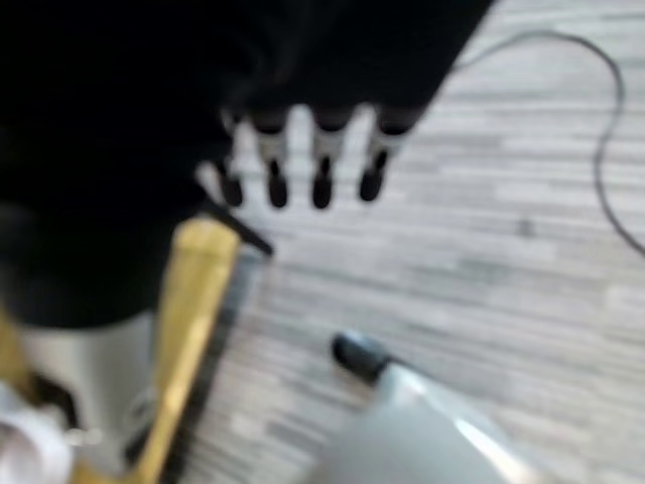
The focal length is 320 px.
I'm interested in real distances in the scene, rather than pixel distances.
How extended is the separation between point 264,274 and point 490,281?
0.433 metres

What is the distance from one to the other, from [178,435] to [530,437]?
619 millimetres

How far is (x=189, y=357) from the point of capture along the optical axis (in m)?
0.561

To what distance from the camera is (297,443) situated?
0.565m

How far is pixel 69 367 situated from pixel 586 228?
67.1cm

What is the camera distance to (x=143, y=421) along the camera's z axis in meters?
0.146

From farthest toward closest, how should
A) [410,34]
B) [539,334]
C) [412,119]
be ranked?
[539,334] → [412,119] → [410,34]

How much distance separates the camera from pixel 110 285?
0.088 meters

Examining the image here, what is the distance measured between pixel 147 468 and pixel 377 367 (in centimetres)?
41.3

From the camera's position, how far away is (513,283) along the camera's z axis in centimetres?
52.7

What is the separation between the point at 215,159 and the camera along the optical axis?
0.077 m

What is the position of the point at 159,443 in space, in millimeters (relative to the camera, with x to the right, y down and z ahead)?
(-245, 310, 533)

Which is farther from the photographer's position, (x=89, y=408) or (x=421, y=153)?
(x=421, y=153)

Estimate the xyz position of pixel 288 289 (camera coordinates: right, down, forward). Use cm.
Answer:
(-3.9, 6.9, 66.8)

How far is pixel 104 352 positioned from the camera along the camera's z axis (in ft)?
0.345

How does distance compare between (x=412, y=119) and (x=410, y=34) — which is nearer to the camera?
(x=410, y=34)

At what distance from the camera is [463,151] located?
0.625m

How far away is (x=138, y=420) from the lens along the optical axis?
14.2cm

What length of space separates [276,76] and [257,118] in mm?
41

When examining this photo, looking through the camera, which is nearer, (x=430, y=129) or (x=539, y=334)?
(x=539, y=334)

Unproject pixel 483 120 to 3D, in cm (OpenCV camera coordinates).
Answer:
(34.6, -26.9, 63.0)

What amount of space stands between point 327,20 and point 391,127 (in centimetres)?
4.8

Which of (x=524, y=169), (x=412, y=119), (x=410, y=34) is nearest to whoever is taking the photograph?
(x=410, y=34)
